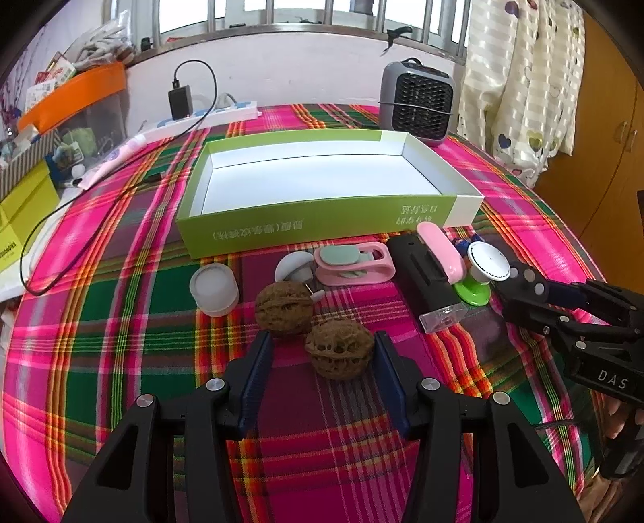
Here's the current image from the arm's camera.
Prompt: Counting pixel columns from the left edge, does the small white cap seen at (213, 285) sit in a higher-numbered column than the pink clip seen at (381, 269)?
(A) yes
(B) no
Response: (B) no

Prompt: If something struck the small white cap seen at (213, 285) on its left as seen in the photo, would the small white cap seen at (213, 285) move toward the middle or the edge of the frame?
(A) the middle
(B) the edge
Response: (A) the middle

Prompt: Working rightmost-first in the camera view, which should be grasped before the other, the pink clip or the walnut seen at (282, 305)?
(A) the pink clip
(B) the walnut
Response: (A) the pink clip

